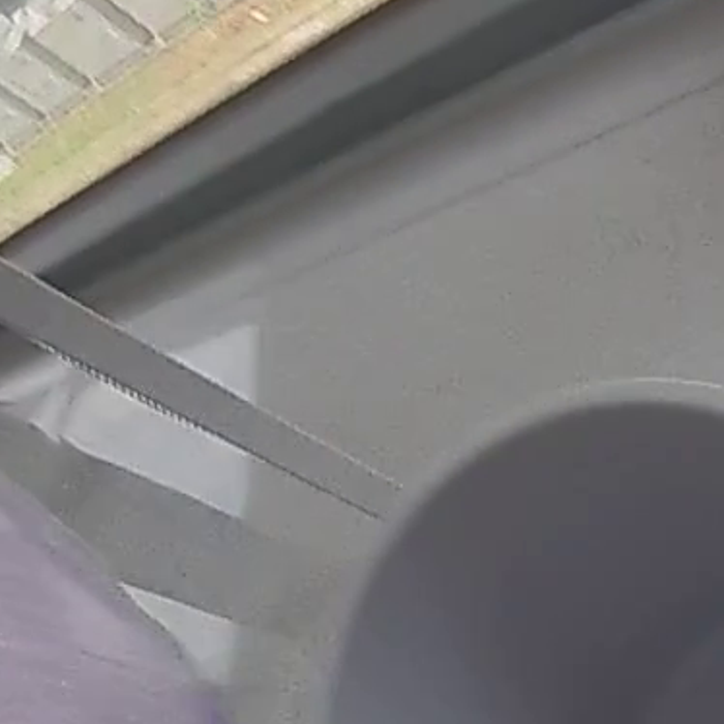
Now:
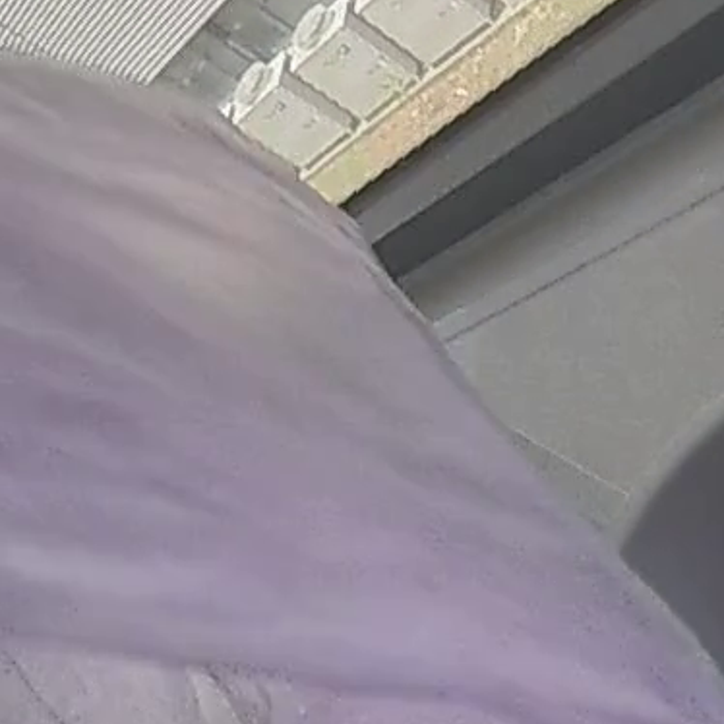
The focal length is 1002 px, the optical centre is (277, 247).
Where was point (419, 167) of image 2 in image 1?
[206, 129]
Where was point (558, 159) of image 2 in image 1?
[343, 135]
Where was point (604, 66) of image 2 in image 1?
[394, 51]
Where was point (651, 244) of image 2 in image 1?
[426, 228]
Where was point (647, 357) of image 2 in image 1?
[416, 338]
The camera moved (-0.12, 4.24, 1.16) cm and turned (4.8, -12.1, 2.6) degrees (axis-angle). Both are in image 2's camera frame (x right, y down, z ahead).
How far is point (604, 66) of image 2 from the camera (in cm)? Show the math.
In image 1: (394, 51)
Lens distortion: too large to triangulate
Estimated depth ~ 76.8 cm
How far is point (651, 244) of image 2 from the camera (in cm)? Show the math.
In image 1: (426, 228)
Lens distortion: too large to triangulate
Estimated depth ~ 72.4 cm
